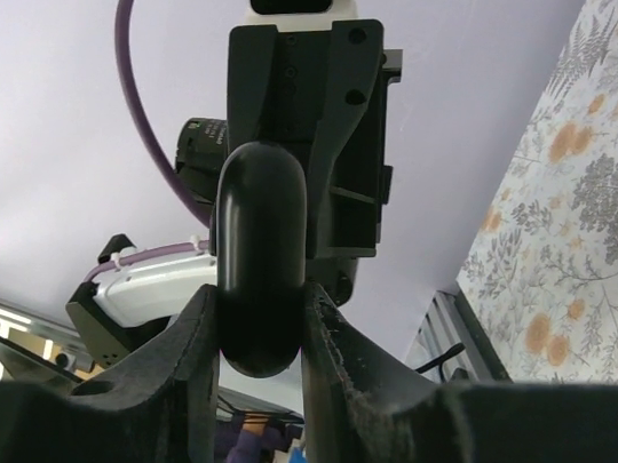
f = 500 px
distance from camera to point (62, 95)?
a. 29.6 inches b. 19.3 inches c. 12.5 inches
a

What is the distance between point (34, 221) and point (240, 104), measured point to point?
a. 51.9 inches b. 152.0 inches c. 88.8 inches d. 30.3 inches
d

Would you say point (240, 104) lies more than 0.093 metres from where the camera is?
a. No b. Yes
b

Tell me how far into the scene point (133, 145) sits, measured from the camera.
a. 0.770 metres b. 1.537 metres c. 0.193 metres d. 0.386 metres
a

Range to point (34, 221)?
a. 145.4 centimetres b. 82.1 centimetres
b

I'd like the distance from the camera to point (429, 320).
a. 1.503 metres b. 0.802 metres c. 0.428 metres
b

